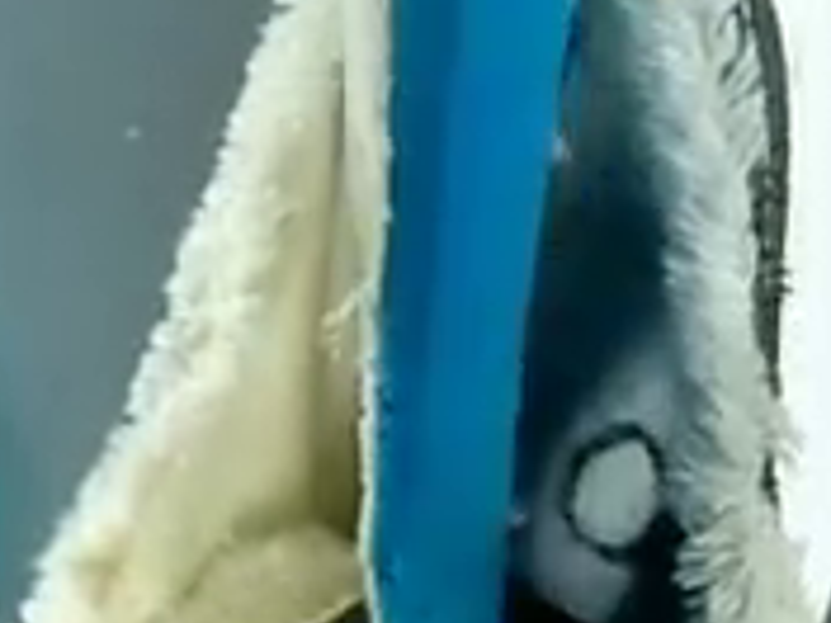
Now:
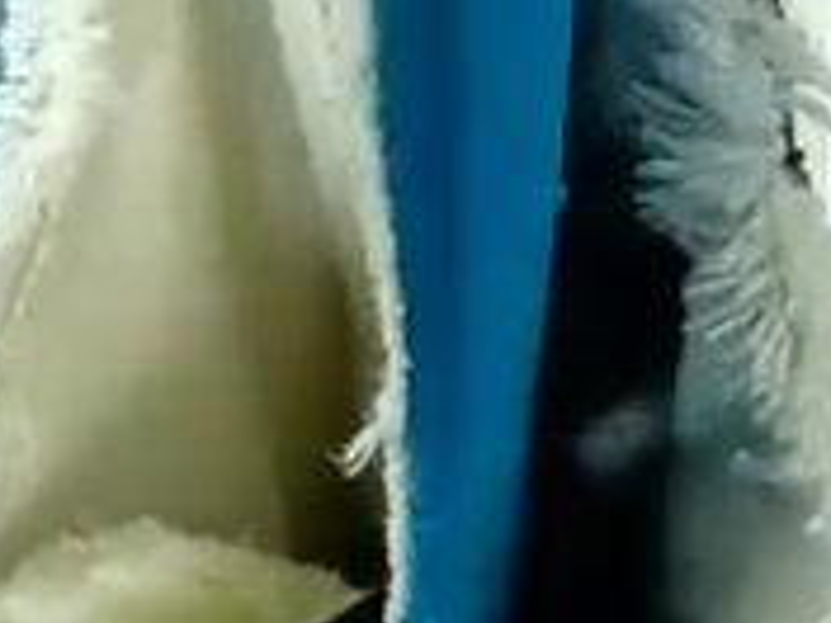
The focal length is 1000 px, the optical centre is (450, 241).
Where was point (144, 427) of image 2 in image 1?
out of view
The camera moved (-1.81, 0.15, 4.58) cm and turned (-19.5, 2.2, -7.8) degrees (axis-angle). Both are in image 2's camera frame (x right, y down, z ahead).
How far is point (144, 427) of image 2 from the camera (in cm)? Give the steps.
In image 1: out of view, so can't triangulate
Depth by eye ~ 11.5 cm
